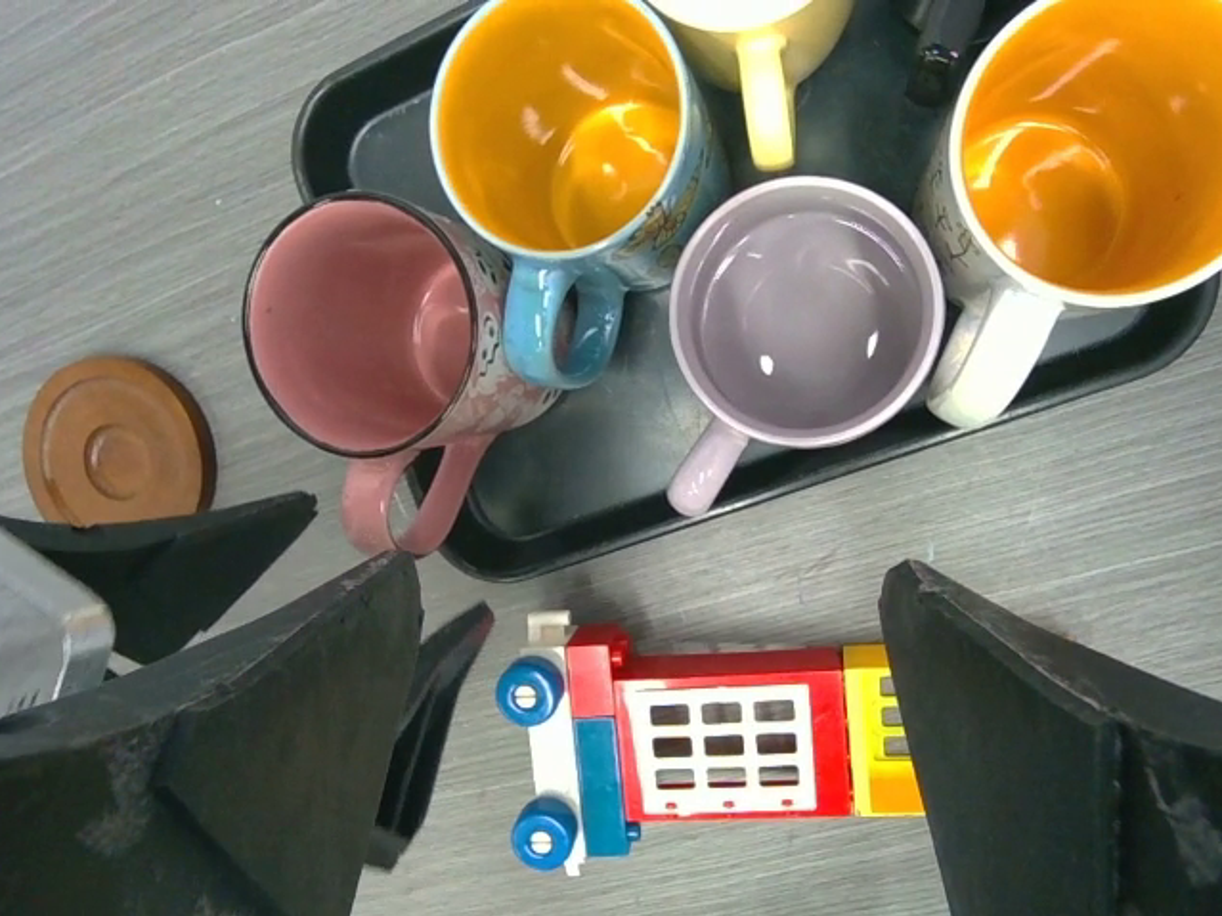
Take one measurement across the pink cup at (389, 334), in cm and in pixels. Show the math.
True span ≈ 12.2 cm
Endpoints: (311, 204), (473, 473)
Span in the image = sqrt((473 - 311)^2 + (473 - 204)^2) = 314 px
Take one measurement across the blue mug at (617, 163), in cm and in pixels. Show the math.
True span ≈ 8.3 cm
Endpoints: (463, 221), (712, 128)
Span in the image = sqrt((712 - 463)^2 + (221 - 128)^2) = 266 px
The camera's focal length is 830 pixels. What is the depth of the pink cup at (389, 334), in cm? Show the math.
Depth = focal length * true span / span in the image = 830 * 12.2 / 314 = 32.2 cm
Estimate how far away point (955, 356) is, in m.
0.267
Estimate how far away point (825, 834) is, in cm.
38.7
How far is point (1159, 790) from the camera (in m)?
0.066
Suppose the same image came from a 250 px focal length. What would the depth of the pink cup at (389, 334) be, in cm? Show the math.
Depth = focal length * true span / span in the image = 250 * 12.2 / 314 = 9.7 cm
